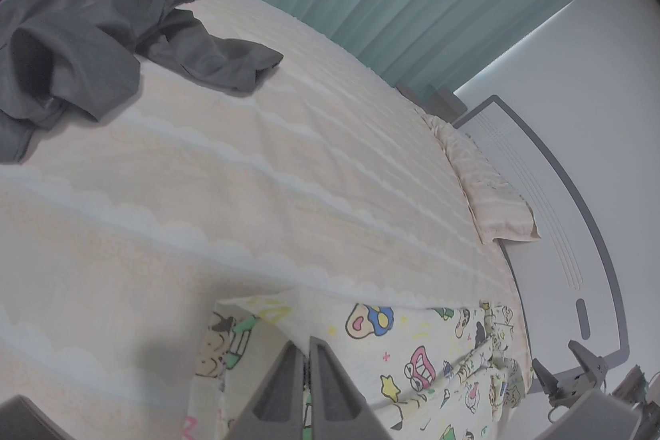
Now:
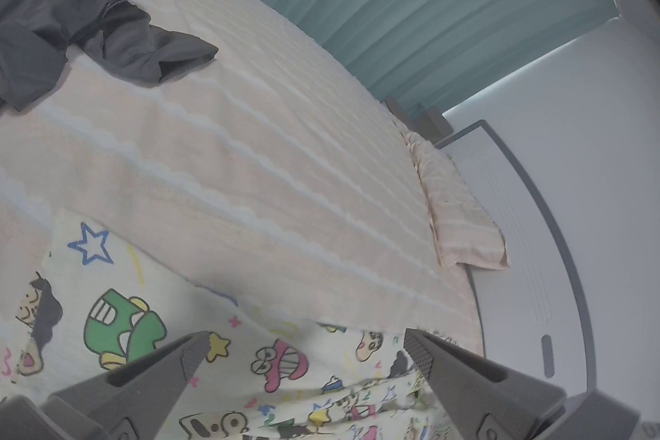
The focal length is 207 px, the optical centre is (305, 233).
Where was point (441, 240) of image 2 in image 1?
[480, 219]
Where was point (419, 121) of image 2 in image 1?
[432, 102]
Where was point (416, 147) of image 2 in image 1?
[440, 131]
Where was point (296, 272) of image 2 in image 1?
[409, 262]
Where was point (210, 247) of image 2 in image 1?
[356, 250]
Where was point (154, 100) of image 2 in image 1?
[254, 110]
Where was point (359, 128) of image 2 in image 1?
[396, 121]
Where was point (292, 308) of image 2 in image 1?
[414, 292]
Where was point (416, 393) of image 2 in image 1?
[491, 358]
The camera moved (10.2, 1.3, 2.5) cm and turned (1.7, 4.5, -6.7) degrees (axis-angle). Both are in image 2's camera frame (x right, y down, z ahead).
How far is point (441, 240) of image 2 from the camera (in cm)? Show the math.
Match in image 1: (480, 219)
Lens distortion: too large to triangulate
Estimated depth ≈ 57.4 cm
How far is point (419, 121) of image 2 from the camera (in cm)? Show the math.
Match in image 1: (432, 102)
Lens distortion: too large to triangulate
Estimated depth ≈ 127.8 cm
